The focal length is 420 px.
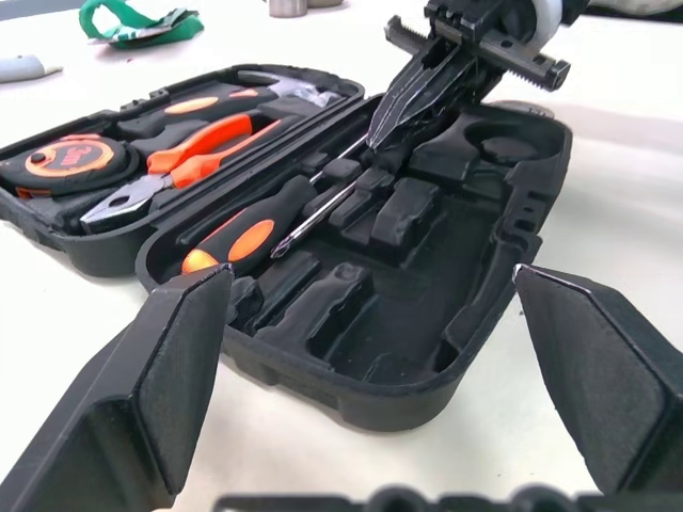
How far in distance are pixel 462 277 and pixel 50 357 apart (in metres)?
0.170

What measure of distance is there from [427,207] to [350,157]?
73 millimetres

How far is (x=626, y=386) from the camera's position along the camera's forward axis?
64 mm

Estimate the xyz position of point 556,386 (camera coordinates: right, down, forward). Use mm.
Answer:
(43, 26, 84)

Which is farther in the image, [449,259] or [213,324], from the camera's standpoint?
[449,259]

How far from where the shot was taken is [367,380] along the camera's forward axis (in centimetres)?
13.8

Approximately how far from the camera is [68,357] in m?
0.161

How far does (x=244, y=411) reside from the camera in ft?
0.466

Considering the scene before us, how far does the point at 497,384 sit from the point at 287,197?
0.128 metres

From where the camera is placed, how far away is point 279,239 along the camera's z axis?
19.7 centimetres

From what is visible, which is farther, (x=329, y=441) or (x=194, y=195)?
(x=194, y=195)

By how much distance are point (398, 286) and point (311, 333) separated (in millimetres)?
53

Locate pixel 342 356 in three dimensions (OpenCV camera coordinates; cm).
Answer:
(0.0, 3.5, 15.1)

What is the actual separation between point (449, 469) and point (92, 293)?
0.165 metres

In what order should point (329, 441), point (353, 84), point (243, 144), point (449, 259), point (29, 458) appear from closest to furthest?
point (29, 458), point (329, 441), point (449, 259), point (243, 144), point (353, 84)

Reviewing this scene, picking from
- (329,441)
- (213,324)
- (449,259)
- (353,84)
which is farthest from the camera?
(353,84)

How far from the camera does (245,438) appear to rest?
0.134 metres

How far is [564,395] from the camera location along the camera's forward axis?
8.1 centimetres

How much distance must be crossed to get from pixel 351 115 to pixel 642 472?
0.262 meters

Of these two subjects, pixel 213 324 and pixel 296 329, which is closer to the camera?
pixel 213 324

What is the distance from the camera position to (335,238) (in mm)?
206

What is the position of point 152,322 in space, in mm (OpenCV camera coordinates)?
(-32, 11, 70)

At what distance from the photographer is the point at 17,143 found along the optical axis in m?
0.248
